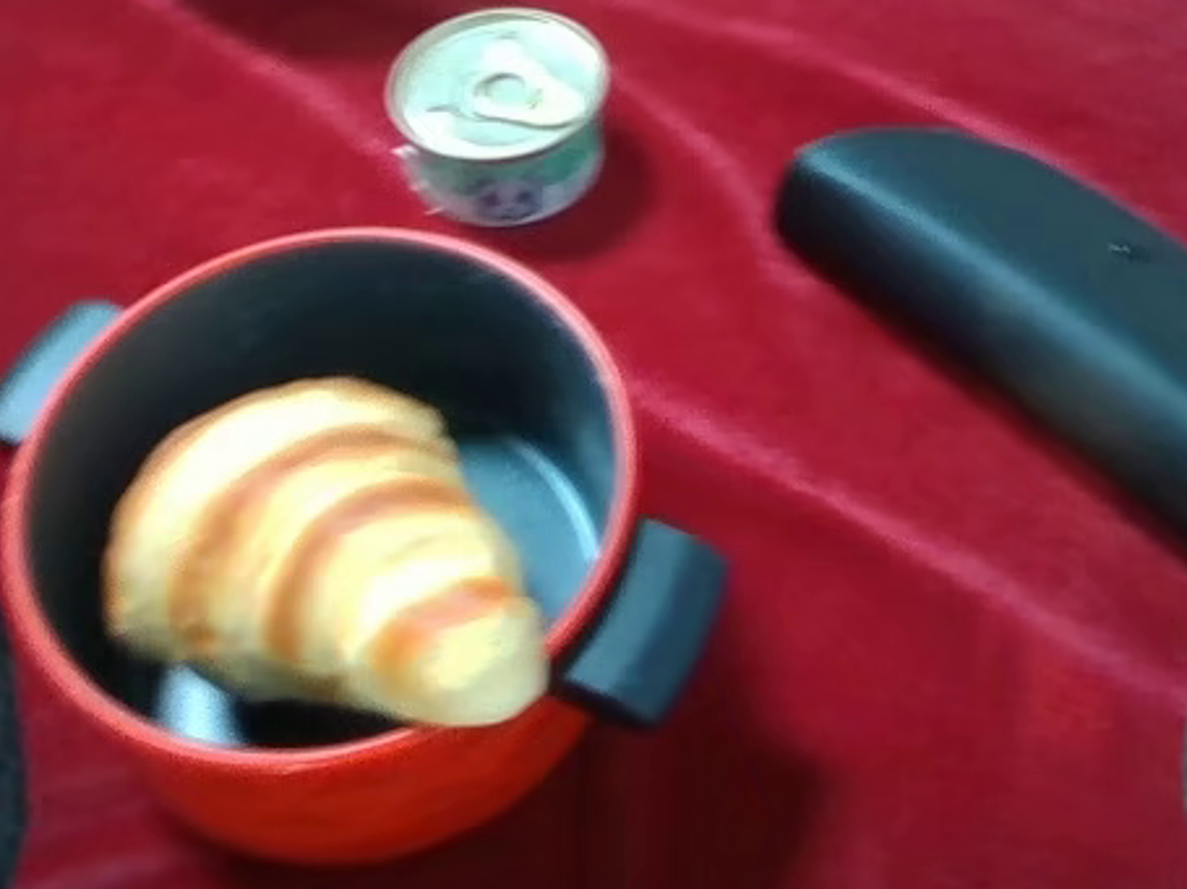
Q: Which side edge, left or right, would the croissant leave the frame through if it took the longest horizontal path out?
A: right
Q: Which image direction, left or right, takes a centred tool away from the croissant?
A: right
